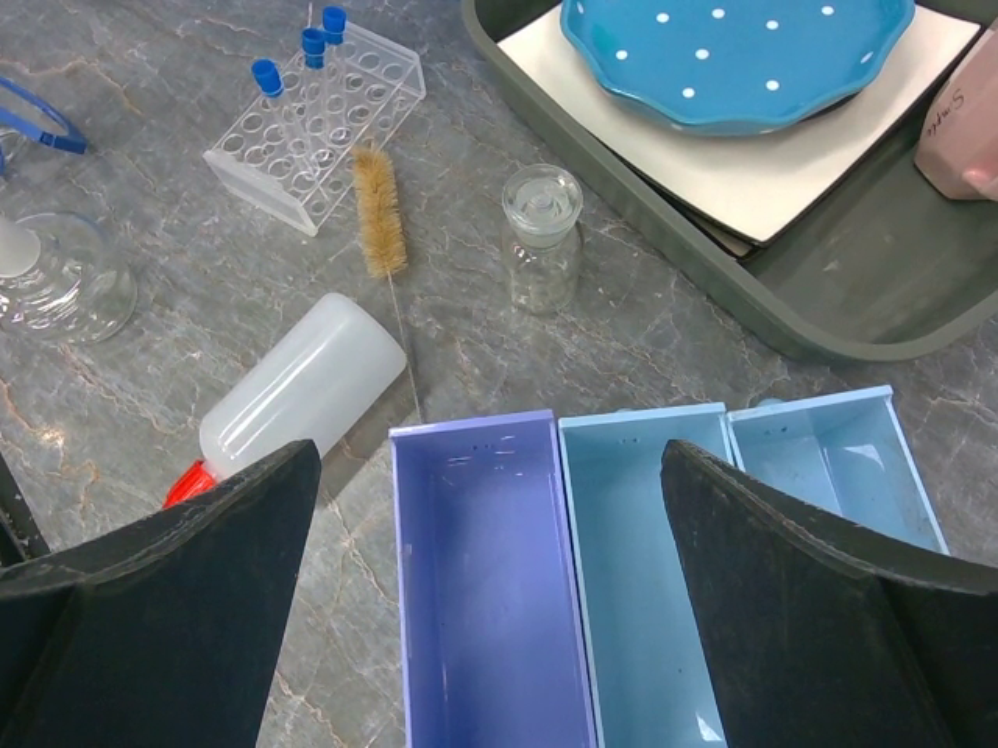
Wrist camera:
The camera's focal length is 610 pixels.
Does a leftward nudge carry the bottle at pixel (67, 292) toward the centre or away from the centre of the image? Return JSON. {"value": "away from the centre"}
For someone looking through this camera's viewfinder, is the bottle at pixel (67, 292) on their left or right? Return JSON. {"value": "left"}
